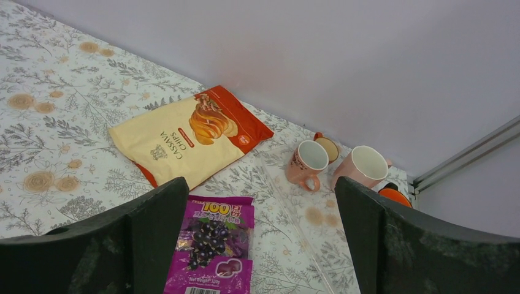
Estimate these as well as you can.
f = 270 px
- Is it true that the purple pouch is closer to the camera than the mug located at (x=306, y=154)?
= yes
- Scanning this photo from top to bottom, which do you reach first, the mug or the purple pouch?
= the mug
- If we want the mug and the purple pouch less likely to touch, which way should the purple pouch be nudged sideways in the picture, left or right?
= left
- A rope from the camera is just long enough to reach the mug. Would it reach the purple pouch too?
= yes
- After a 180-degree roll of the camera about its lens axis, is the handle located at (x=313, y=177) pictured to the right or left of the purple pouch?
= left
